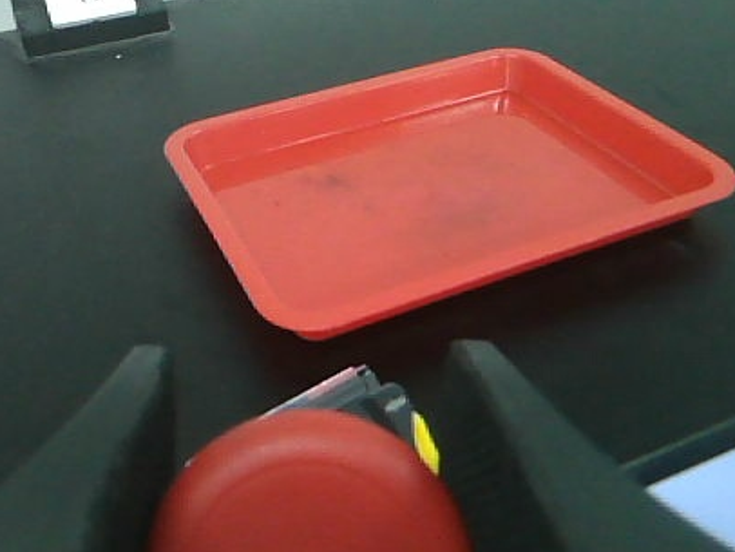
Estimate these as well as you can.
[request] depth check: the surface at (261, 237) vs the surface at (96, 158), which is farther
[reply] The surface at (96, 158)
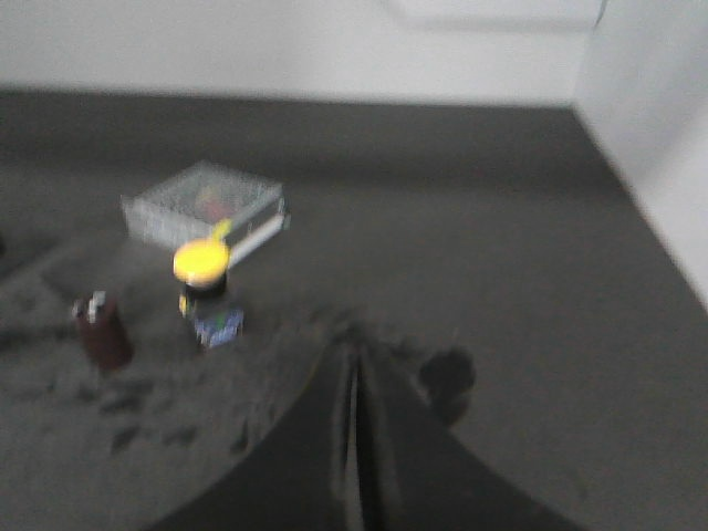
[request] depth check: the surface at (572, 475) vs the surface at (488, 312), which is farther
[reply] The surface at (488, 312)
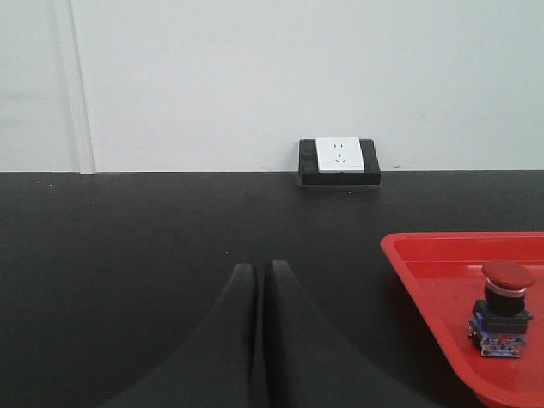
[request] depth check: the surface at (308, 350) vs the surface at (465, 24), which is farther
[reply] The surface at (465, 24)
